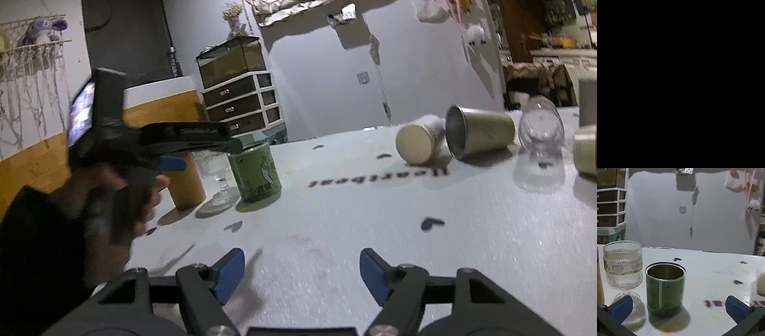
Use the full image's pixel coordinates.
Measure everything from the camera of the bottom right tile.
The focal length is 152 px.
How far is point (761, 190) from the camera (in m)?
1.037
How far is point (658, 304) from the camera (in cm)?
26.3
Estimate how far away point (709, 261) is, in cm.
54.3
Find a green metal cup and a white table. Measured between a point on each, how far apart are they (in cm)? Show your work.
Green metal cup: pixel (665, 289), depth ≈ 25.0 cm
White table: pixel (710, 268), depth ≈ 49.0 cm
Difference across the image ≈ 12.7 cm
Depth difference = 49.0 − 25.0 = 24.0 cm
Distance = √(difference across the image² + depth difference²) = √(12.7² + 24.0²) = 27.2 cm
